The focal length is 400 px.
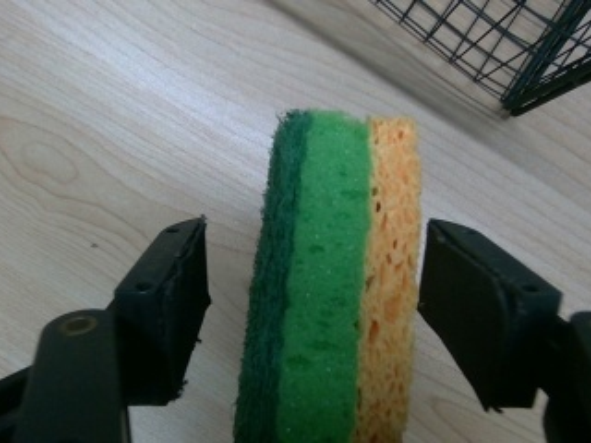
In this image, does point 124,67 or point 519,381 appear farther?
point 124,67

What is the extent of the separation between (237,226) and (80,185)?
67 mm

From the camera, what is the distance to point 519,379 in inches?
2.87

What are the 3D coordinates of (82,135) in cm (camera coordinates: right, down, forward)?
(-8.8, -3.6, 16.2)

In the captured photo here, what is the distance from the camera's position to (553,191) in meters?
0.17

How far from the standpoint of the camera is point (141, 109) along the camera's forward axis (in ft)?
0.54

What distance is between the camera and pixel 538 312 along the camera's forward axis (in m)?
0.07

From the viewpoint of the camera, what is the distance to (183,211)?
163 millimetres

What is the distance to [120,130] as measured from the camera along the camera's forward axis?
163 mm

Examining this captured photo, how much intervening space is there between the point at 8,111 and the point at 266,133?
0.11 m

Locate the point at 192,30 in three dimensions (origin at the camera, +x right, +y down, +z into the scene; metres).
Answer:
(-0.043, -0.080, 0.166)

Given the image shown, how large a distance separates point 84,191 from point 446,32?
6.49 inches

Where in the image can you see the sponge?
(337,277)

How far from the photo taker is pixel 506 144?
17.1cm

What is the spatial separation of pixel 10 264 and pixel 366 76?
16.6 cm

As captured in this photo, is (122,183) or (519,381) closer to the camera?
(519,381)

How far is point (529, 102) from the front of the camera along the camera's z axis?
0.15 meters
